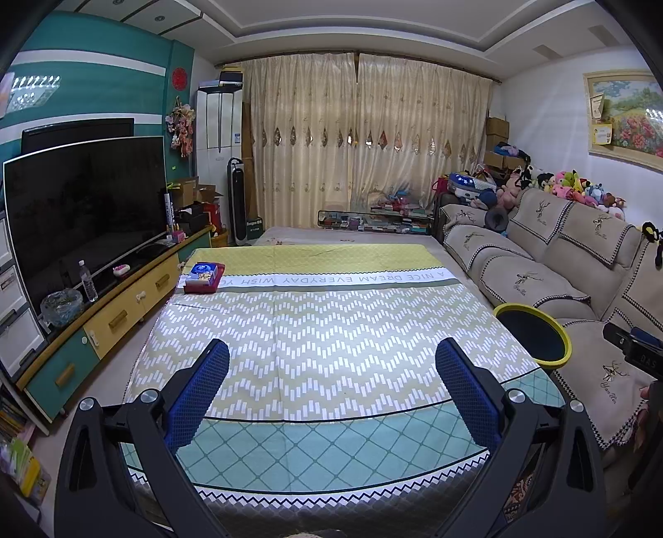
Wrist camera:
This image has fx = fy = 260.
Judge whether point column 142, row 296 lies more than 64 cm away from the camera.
Yes
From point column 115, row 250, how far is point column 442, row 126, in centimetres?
roughly 346.5 cm
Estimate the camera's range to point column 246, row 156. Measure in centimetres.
Looks like 264.2 cm.
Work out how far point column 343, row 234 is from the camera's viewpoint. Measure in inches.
Roughly 104.0 in.
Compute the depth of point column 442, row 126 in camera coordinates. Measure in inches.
The depth is 96.7 in.
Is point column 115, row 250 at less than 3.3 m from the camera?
Yes
